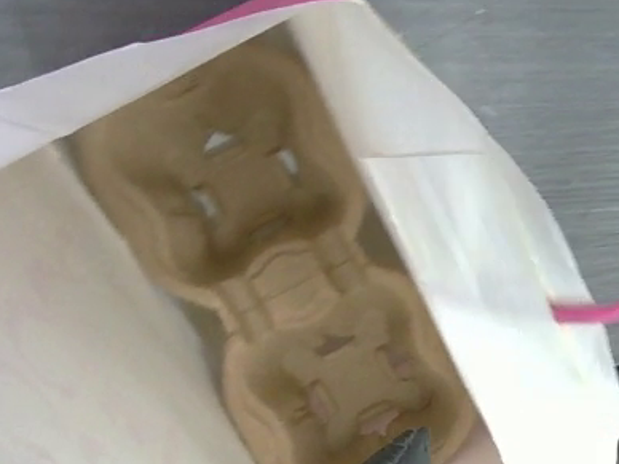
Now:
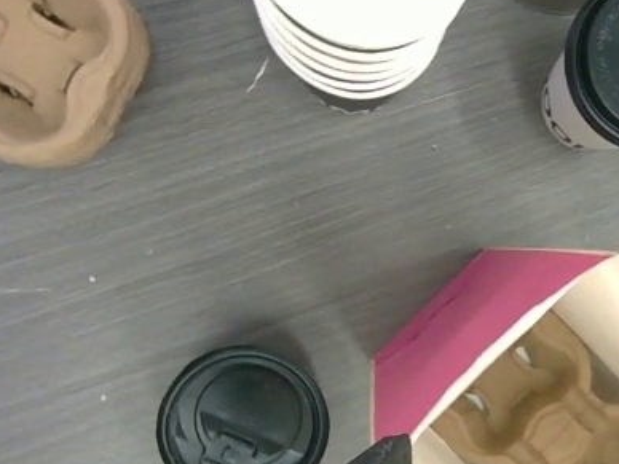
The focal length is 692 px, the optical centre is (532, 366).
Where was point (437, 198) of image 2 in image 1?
out of view
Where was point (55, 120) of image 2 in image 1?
out of view
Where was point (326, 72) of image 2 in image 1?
out of view
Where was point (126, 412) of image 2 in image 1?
out of view
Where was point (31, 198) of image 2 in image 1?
out of view
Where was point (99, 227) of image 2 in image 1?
out of view
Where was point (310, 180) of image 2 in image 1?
out of view
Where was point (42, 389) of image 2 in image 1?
out of view
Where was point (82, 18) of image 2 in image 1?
out of view
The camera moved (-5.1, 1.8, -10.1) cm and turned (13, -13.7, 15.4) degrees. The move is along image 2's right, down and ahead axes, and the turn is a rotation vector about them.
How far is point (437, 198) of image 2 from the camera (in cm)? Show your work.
Match in image 1: out of view, so can't triangulate
Estimated depth: about 46.0 cm
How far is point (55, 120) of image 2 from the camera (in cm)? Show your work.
Match in image 1: out of view, so can't triangulate
Estimated depth: about 37.0 cm
